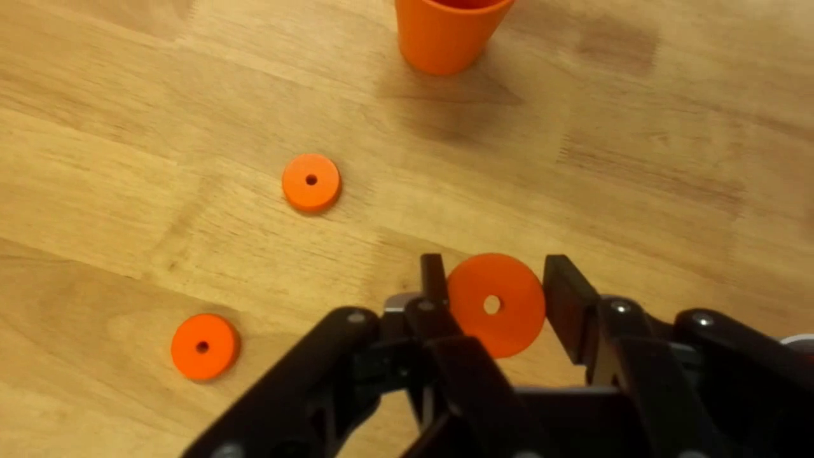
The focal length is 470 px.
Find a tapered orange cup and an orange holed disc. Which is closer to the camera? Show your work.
Tapered orange cup: at (445, 38), depth: about 26.5 cm
Orange holed disc: at (518, 305), depth: about 15.9 cm
Depths: 15.9 < 26.5
Closer to the camera: orange holed disc
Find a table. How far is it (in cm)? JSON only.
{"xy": [636, 210], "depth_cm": 31.5}
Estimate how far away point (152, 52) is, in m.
0.307
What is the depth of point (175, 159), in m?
0.296
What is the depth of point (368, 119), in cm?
31.1
